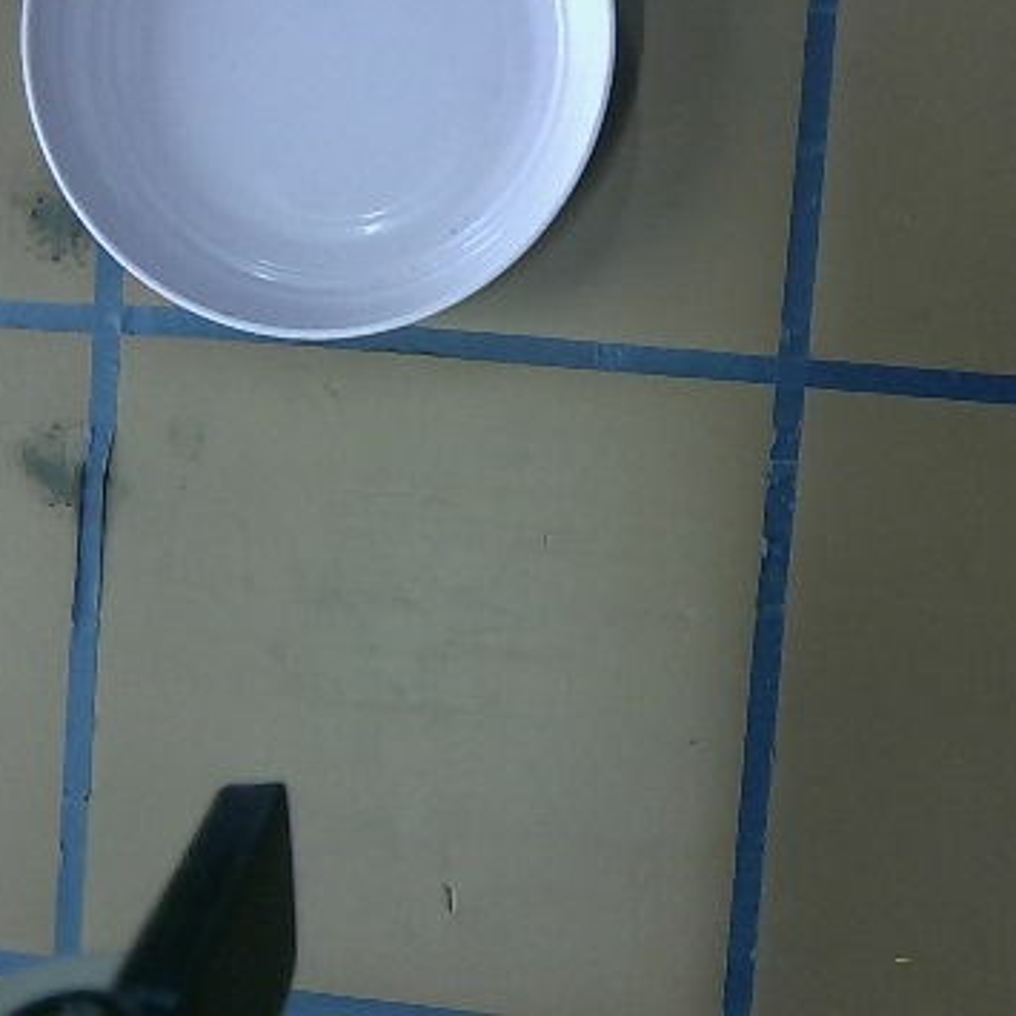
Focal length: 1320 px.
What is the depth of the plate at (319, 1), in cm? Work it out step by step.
Physical size ~ 19.8 cm
Edges: (21, 32), (613, 32)
Size in pixels = 613 - 21 = 592 px
Distance from the camera = focal length * physical size / size in pixels = 1320 * 19.8 / 592 = 44.1 cm
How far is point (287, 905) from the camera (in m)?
0.14
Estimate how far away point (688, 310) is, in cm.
45.0
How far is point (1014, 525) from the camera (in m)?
0.44
